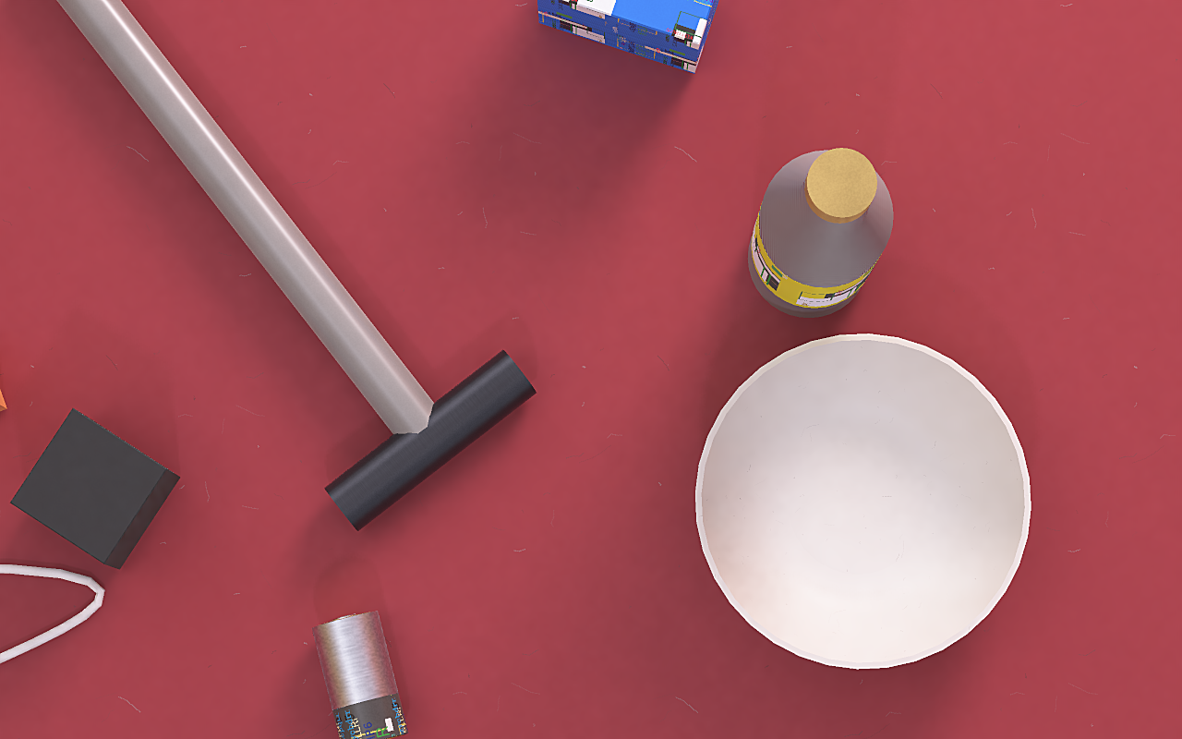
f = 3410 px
(1) what is distance of the battery at pixel column 359, row 677 to the camera
A. 1.6 m
B. 1.1 m
Solution: A.
(2) How far away from the viewer does the bowl at pixel column 862, row 501 sit?
A. 0.3 m
B. 0.5 m
C. 1.0 m
D. 1.7 m
Solution: D.
(3) Checking: how far is the hammer at pixel column 307, row 283 from my camera right now?
A. 1.7 m
B. 1.1 m
Solution: A.
(4) What's the camera depth reading for the point at column 802, row 297?
A. 1.6 m
B. 3.2 m
Solution: A.
(5) From where this photo was taken, how far away is the cube at pixel column 95, row 490?
A. 1.6 m
B. 0.9 m
Solution: A.
